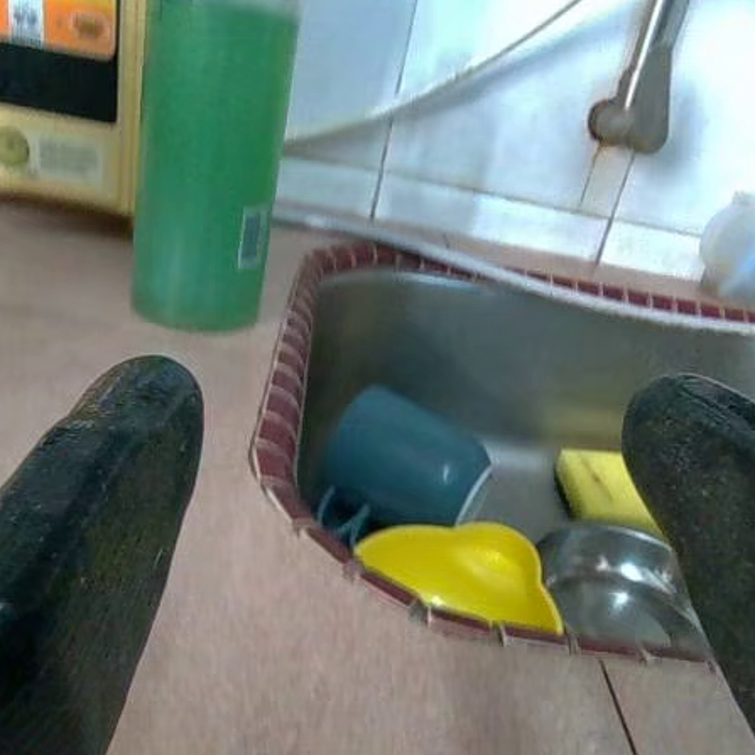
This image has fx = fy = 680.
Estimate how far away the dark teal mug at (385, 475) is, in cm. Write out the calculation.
True size ≈ 9.7 cm
Edges: (327, 446), (467, 516)
Apparent size = √((467 − 327)² + (516 − 446)²) = 157 px
Depth = focal length × true size ÷ apparent size = 680 × 9.7 ÷ 157 = 42.0 cm
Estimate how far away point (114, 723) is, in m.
0.071
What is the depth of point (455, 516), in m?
0.406
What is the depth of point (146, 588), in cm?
7.9
